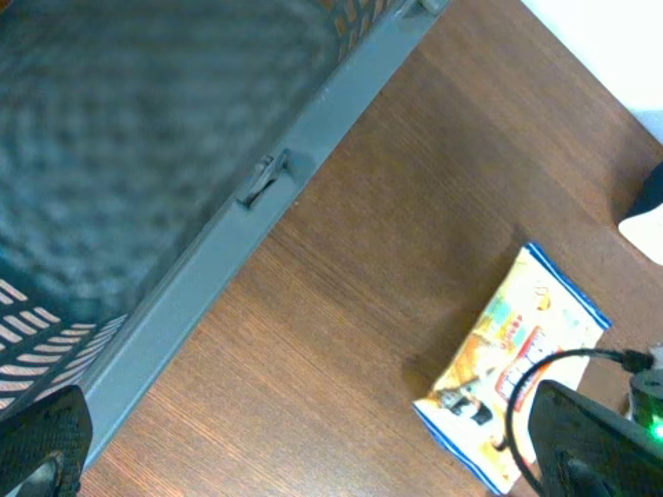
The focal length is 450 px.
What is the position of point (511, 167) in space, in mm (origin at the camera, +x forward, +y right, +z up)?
(516, 204, 92)

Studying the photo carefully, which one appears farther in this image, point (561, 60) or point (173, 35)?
point (561, 60)

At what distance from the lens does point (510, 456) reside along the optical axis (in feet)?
1.572

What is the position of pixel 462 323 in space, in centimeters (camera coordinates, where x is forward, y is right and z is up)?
(48.0, 13.8, -8.0)

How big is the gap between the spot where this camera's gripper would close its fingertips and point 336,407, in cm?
36.1

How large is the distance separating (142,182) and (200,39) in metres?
0.145

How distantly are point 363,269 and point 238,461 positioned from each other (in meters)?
0.216

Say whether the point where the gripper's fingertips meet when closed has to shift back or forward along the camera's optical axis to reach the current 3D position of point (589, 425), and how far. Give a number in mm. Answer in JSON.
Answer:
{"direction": "back", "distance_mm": 17}

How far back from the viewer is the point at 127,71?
0.386m

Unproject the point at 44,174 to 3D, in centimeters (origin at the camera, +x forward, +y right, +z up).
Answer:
(35.9, -23.7, 6.1)

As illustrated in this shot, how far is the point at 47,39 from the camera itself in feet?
1.220

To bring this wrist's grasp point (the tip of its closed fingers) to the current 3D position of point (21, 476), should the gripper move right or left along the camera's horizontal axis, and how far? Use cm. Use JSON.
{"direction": "left", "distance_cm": 4.6}

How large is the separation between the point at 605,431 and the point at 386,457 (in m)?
0.411

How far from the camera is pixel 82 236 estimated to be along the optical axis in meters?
0.362

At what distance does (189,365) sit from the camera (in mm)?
402

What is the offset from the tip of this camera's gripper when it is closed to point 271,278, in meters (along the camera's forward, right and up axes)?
(0.335, -0.053, 0.005)

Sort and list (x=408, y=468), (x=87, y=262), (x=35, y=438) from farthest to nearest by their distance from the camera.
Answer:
1. (x=408, y=468)
2. (x=87, y=262)
3. (x=35, y=438)

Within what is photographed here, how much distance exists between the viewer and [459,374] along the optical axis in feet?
1.551

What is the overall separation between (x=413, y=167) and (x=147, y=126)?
0.268 metres

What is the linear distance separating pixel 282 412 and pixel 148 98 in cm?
31.1

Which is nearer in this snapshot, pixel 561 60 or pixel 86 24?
pixel 86 24

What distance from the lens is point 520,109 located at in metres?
0.527

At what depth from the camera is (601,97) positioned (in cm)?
56.2

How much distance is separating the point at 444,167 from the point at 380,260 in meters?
0.127

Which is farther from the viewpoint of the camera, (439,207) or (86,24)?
(439,207)

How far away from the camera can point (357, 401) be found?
17.39 inches

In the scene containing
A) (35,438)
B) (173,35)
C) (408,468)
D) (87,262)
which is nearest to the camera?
(35,438)
